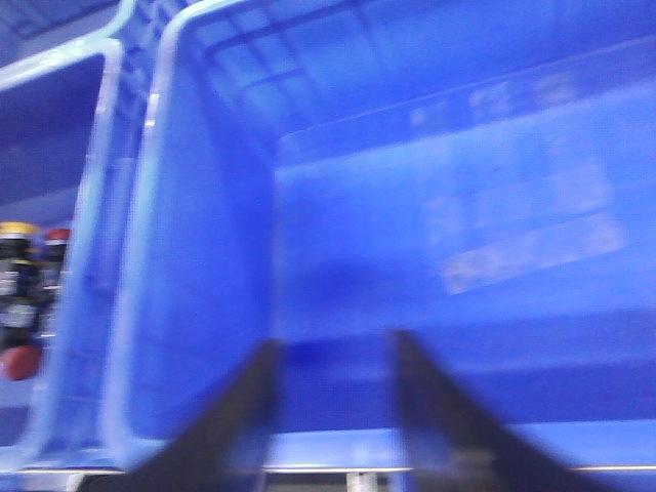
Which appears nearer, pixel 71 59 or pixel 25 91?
pixel 71 59

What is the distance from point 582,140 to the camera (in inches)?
14.97

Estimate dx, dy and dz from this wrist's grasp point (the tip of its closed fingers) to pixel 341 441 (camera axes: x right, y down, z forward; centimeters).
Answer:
(0.4, 6.5, 11.9)

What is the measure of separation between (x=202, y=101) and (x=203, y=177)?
2.53 inches

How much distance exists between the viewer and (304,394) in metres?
0.391

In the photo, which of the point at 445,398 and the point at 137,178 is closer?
the point at 445,398

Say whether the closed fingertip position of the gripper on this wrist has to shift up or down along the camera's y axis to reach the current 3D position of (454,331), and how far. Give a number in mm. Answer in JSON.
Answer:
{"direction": "down", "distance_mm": 38}

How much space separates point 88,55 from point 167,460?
40.1 cm

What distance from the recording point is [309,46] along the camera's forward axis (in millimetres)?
398

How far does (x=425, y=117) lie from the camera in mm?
443

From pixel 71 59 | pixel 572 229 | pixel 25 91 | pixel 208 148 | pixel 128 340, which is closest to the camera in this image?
pixel 128 340

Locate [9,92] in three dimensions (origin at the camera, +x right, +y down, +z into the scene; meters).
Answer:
(-0.284, -0.125, 0.446)

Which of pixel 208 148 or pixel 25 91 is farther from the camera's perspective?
pixel 25 91

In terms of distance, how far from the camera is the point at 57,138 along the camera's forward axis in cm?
50.1

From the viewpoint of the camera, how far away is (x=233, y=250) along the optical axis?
38.8cm

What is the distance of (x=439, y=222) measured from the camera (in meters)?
0.404

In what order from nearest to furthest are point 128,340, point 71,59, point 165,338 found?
point 128,340, point 165,338, point 71,59

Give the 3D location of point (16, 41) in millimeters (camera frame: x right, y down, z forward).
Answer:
(-486, -299, 780)

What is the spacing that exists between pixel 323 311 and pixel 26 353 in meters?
0.301

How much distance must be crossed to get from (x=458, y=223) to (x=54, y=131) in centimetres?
39.1

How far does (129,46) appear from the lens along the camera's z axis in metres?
0.420

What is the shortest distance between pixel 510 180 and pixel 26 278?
1.528 ft

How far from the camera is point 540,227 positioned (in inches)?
14.60

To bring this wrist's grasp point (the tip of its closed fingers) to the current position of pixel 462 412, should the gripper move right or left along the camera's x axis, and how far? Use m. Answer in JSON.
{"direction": "right", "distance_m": 0.026}

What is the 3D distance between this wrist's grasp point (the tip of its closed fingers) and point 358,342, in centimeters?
28.0

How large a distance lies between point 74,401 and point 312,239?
0.718 ft

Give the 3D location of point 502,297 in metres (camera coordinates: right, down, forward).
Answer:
(0.123, 0.045, 0.363)
